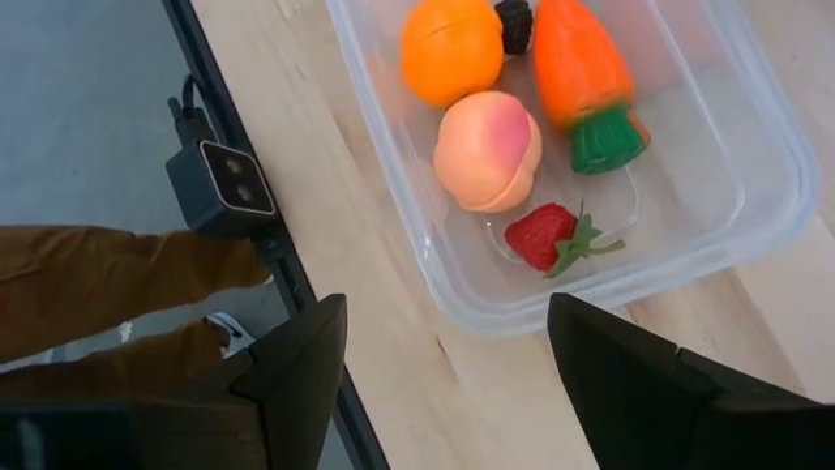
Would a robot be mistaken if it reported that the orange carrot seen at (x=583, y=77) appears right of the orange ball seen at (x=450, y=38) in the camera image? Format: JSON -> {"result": "no"}
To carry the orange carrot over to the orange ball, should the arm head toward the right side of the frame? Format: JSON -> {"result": "no"}
